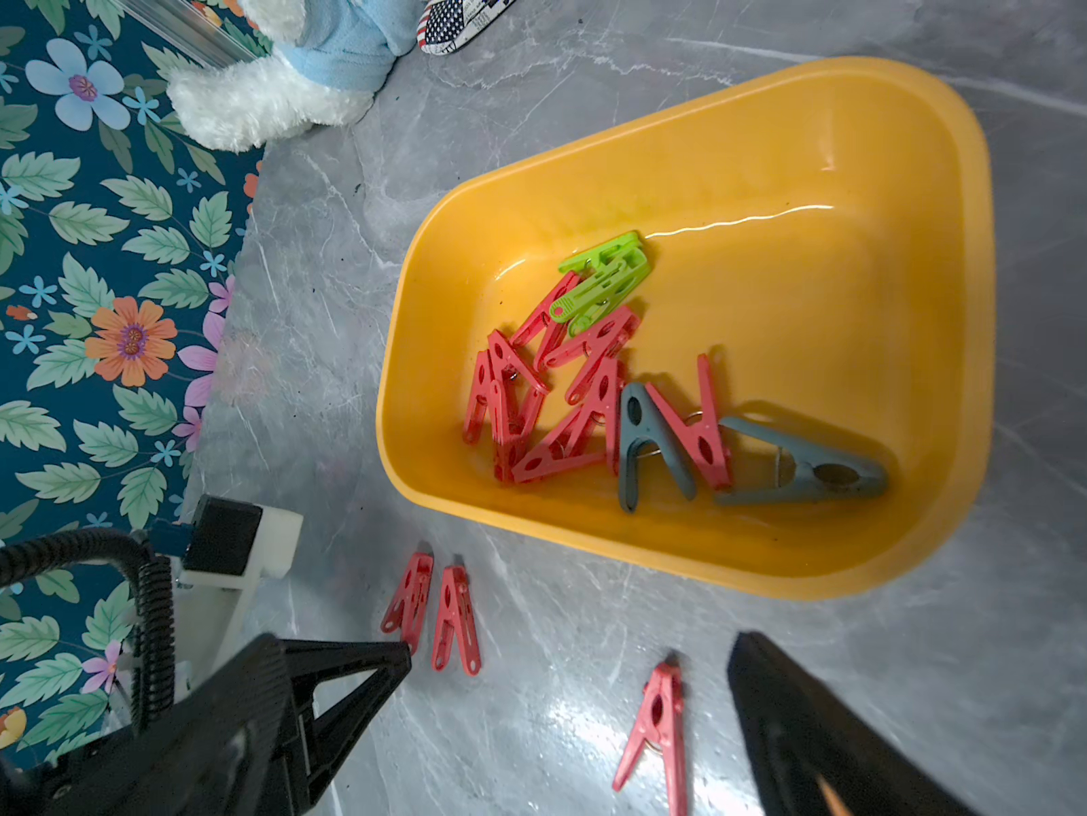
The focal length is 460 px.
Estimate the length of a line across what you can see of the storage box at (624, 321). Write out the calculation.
Physical size ~ 23.6 cm
Edges: (393, 313), (995, 335)
Size in pixels = sqrt((995 - 393)**2 + (335 - 313)**2) = 602 px
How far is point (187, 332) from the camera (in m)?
0.623
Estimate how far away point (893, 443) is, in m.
0.170
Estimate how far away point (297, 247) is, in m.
0.502
